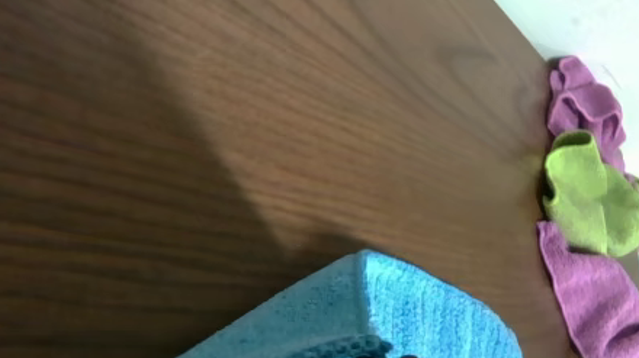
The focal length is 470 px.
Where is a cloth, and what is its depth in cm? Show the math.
Position in the image: (622, 339)
Edges: (568, 333), (621, 267)
Size in pixels = √((621 - 568)² + (333 - 267)²) = 85 px
True size ≈ 8.0 cm
Distance = focal length · true size / size in pixels = 470 · 8.0 / 85 = 44.2 cm
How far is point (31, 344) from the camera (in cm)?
11.3
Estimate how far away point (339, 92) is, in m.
0.227
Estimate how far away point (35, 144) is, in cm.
12.1
